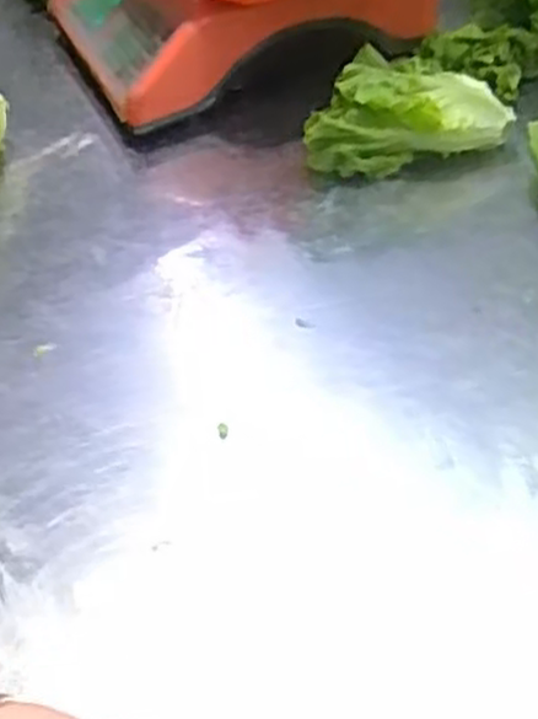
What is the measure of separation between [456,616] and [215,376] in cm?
21.5

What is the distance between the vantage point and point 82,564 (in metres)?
0.514

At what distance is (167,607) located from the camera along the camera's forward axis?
0.506 m

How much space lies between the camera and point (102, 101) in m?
0.838

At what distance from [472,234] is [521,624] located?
0.319 metres

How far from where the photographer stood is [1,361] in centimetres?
62.1

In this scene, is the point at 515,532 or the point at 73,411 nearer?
the point at 515,532

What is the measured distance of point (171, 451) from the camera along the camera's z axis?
0.567 metres

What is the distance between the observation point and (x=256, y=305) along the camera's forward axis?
26.04 inches

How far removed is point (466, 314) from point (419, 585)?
0.208m

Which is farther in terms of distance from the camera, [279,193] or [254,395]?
[279,193]

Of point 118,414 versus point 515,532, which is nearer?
point 515,532

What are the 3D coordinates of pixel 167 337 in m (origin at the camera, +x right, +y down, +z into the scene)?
(-0.071, -0.015, 0.638)

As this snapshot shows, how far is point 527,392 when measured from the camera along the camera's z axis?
1.959 ft

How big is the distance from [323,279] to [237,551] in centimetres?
23.3

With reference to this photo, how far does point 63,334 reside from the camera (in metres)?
0.642

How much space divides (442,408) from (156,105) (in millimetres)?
366

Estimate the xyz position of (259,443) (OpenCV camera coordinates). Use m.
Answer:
(-0.006, 0.052, 0.572)

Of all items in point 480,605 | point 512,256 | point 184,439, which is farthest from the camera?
point 512,256

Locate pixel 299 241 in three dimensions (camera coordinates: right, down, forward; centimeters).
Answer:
(2.1, -8.9, 71.2)

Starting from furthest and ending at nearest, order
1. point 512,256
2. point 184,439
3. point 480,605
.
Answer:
point 512,256, point 184,439, point 480,605

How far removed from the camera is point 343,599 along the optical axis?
1.669 feet

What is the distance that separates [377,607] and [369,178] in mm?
377
